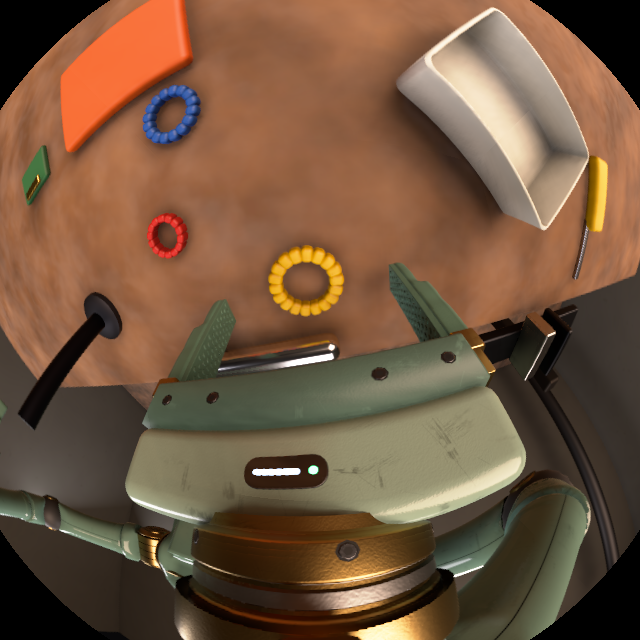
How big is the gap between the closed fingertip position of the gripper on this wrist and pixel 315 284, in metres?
0.016

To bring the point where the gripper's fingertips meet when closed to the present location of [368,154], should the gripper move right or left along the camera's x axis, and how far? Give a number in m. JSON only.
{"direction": "right", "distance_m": 0.038}

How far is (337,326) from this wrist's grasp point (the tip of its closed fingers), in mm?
48

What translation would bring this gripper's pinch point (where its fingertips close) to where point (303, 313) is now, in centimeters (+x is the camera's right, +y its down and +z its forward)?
(-0.3, 1.3, 1.5)

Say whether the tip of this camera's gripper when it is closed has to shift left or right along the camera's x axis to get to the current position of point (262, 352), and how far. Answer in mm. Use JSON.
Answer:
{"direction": "left", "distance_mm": 38}

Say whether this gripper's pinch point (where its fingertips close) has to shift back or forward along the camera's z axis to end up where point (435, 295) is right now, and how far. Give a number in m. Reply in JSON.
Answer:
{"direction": "back", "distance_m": 0.048}

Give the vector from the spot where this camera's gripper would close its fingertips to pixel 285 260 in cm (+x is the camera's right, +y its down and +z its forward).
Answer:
(-1.3, -2.0, -1.0)

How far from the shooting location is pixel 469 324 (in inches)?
7.63

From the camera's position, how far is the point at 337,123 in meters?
0.100

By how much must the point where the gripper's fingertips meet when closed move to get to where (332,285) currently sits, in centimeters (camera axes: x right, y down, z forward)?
(1.7, -0.6, 0.4)

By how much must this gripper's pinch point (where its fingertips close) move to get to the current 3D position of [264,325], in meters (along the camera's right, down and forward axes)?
(-0.036, 0.022, 0.031)

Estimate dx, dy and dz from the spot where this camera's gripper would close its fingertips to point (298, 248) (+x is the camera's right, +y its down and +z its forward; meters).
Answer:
(-0.005, -0.028, -0.009)

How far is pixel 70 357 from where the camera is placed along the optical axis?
11.1cm

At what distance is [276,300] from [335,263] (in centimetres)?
4.8

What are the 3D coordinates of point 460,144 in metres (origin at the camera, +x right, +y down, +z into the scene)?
(0.088, -0.110, 0.096)

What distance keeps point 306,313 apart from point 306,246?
4.9 centimetres

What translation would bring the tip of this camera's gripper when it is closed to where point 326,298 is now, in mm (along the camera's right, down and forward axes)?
(13, 3, 9)

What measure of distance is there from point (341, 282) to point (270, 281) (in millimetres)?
48

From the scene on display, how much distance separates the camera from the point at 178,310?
0.170m

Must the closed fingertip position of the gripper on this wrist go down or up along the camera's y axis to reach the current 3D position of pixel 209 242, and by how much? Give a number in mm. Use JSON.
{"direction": "up", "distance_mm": 35}
